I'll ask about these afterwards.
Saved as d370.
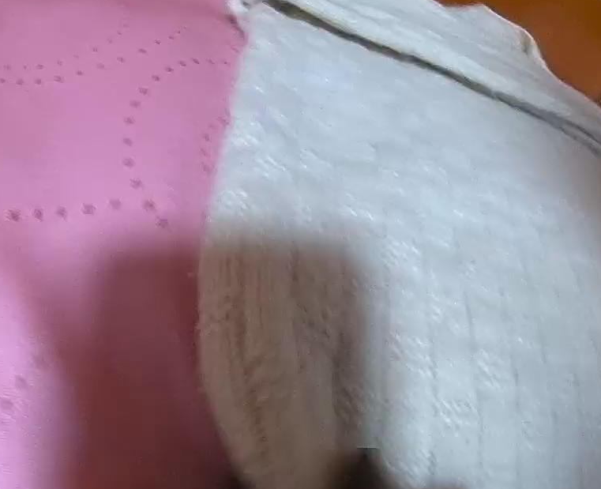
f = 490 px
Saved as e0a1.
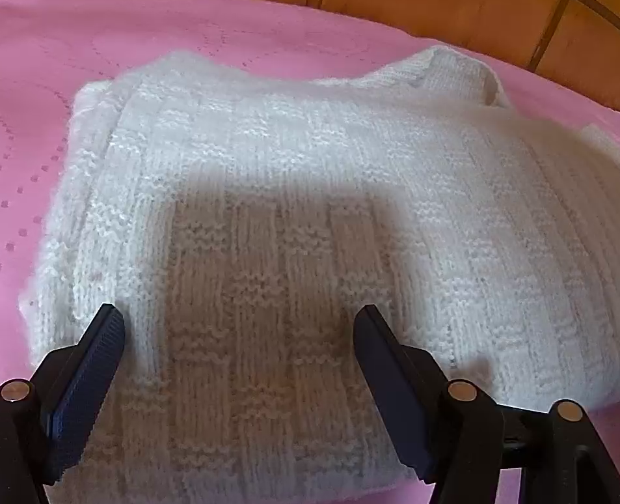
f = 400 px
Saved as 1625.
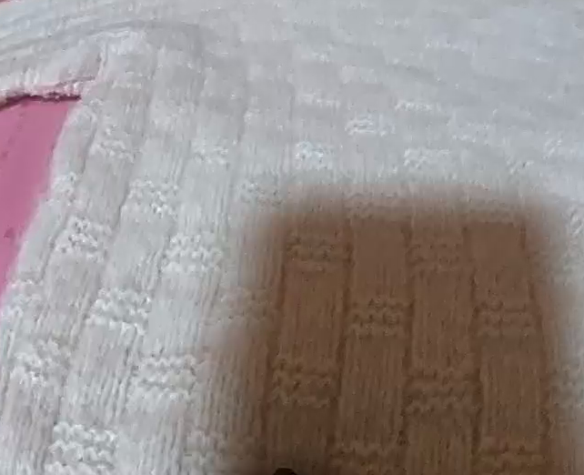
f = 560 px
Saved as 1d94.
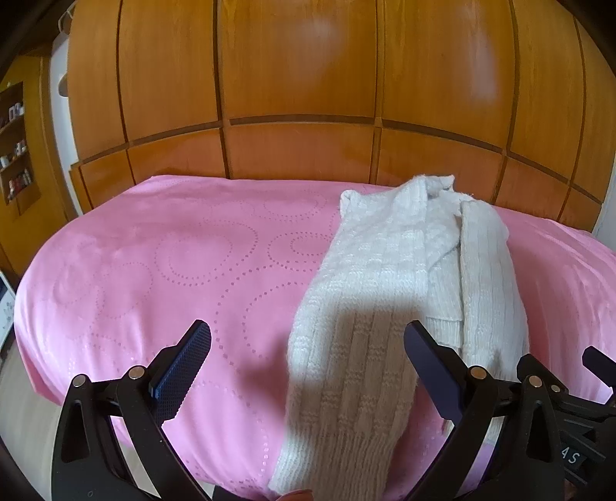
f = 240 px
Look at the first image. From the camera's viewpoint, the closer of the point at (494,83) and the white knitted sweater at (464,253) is the white knitted sweater at (464,253).
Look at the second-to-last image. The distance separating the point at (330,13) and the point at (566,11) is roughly 5.3in.
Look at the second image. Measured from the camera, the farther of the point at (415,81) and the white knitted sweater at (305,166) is the point at (415,81).
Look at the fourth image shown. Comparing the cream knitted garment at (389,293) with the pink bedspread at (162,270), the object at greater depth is the pink bedspread.
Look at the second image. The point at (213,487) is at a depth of 4.2in.
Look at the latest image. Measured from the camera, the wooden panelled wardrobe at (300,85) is 17.3in away.
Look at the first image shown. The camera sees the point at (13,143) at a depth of 6.4in.
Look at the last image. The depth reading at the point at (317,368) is 6.4in.
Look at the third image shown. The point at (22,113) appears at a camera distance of 9.1in.
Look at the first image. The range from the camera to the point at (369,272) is 6.4in.
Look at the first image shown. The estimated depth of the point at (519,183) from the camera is 9.5in.
